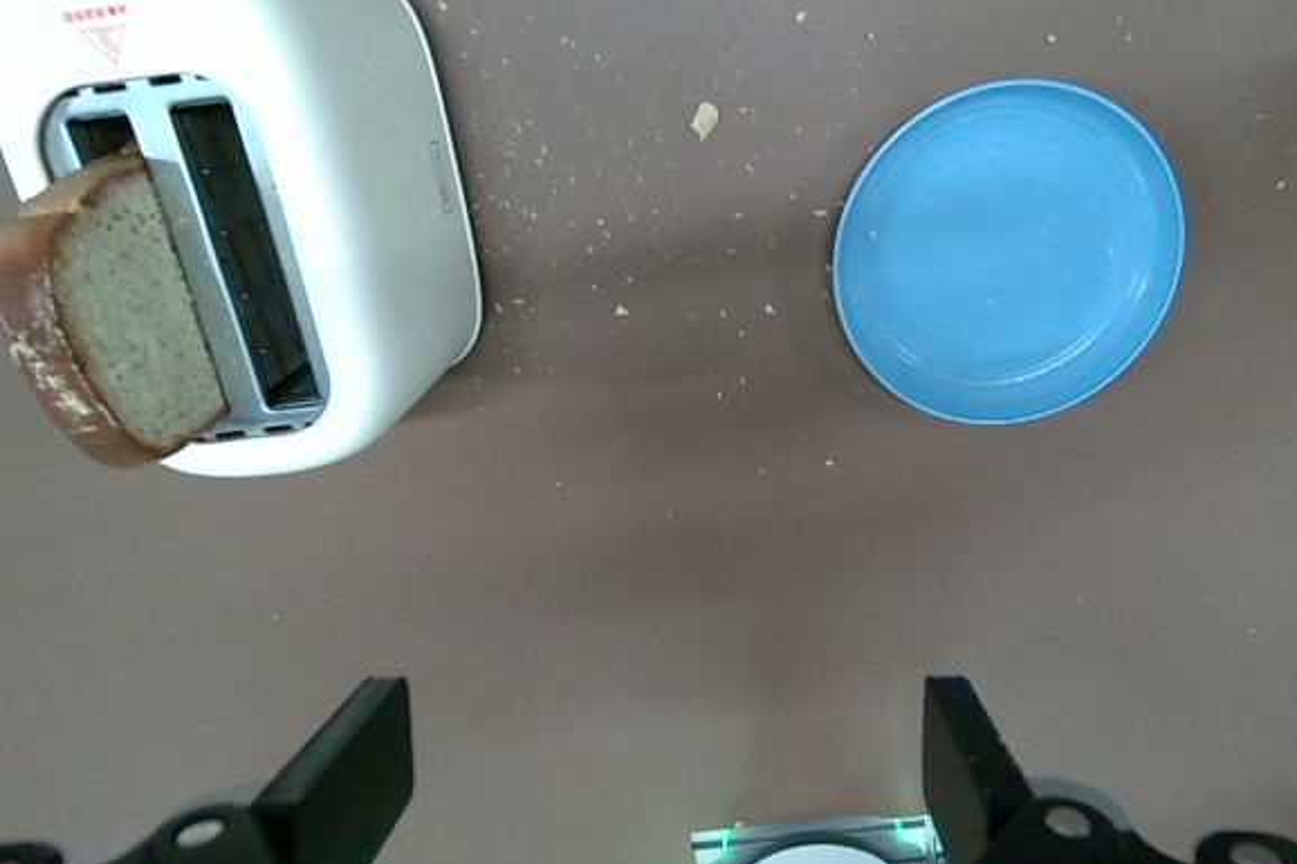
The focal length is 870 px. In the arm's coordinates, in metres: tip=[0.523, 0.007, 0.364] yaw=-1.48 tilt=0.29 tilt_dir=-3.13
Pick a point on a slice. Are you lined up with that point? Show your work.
Slice: pixel (97, 301)
Where the gripper would land: (720, 241)
Offset right in the picture ~ -0.214 m
Offset up in the picture ~ 0.032 m (as if seen from straight overhead; perspective puts the point's pixel below the landing spot)
Picture right, in the arm's axes = (cos(yaw), sin(yaw)) = (cos(-1.48), sin(-1.48)) = (0.091, -0.996)
Picture up, in the arm's axes = (-sin(yaw), cos(yaw)) = (0.996, 0.091)
Move = offset right * picture right + offset up * picture up = -0.214 * (0.091, -0.996) + 0.032 * (0.996, 0.091) = (0.012, 0.216) m
Target = tip + move = (0.523, 0.007) + (0.012, 0.216) = (0.535, 0.223) m
Length of the move = sqrt(0.012**2 + 0.216**2) = 0.216 m
Lined up (within 0.02 m)? 0.216 >= 0.02, so no
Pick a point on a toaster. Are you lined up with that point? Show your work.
Toaster: pixel (261, 66)
Where the gripper would land: (720, 241)
Offset right in the picture ~ -0.168 m
Offset up in the picture ~ 0.108 m
Picture right, in the arm's axes = (cos(yaw), sin(yaw)) = (cos(-1.48), sin(-1.48)) = (0.091, -0.996)
Picture up, in the arm's axes = (-sin(yaw), cos(yaw)) = (0.996, 0.091)
Move = offset right * picture right + offset up * picture up = -0.168 * (0.091, -0.996) + 0.108 * (0.996, 0.091) = (0.092, 0.177) m
Target = tip + move = (0.523, 0.007) + (0.092, 0.177) = (0.615, 0.184) m
Length of the move = sqrt(0.092**2 + 0.177**2) = 0.199 m
Lined up (within 0.02 m)? 0.199 >= 0.02, so no
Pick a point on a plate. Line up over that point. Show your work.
Plate: pixel (1010, 245)
Where the gripper would land: (720, 241)
Offset right in the picture ~ 0.169 m
Offset up in the picture ~ -0.003 m
Picture right, in the arm's axes = (cos(yaw), sin(yaw)) = (cos(-1.48), sin(-1.48)) = (0.091, -0.996)
Picture up, in the arm's axes = (-sin(yaw), cos(yaw)) = (0.996, 0.091)
Move = offset right * picture right + offset up * picture up = 0.169 * (0.091, -0.996) + (-0.003) * (0.996, 0.091) = (0.012, -0.169) m
Target = tip + move = (0.523, 0.007) + (0.012, -0.169) = (0.535, -0.162) m
Length of the move = sqrt(0.012**2 + (-0.169)**2) = 0.169 m
Lined up before the move (within 0.02 m)? 0.169 >= 0.02, so no
